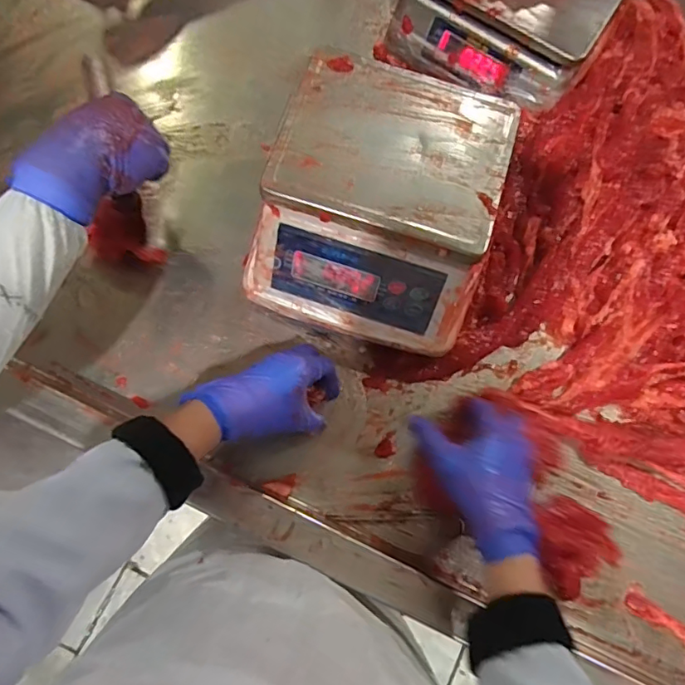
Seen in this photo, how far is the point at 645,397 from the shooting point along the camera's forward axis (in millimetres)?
572

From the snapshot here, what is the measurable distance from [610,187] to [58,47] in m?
0.697

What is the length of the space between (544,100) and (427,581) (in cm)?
54.4

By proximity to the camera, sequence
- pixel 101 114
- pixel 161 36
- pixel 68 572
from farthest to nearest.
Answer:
pixel 161 36 > pixel 101 114 > pixel 68 572

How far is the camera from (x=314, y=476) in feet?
1.777

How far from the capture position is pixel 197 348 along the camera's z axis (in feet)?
1.869

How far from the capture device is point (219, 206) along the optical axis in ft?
2.069

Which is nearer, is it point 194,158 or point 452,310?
point 452,310

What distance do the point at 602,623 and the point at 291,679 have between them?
0.402m

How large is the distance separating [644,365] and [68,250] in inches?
22.66

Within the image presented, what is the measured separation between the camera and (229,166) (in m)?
0.647

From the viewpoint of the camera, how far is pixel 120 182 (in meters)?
0.458

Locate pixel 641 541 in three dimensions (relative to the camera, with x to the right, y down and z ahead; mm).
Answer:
(310, 207, 542)

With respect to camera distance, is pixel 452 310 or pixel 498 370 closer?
pixel 452 310

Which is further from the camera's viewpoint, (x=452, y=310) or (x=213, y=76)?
(x=213, y=76)

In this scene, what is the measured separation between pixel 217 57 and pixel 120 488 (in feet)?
1.857

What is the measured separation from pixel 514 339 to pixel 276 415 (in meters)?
0.292

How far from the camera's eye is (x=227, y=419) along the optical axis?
432mm

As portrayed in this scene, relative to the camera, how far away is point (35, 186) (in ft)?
1.341

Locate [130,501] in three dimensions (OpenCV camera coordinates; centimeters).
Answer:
(-14.9, 11.2, 37.5)

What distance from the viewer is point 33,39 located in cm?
68.1

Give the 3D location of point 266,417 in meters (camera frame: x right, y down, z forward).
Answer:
(-0.064, 0.063, 0.448)

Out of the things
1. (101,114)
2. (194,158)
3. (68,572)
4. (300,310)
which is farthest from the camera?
(194,158)
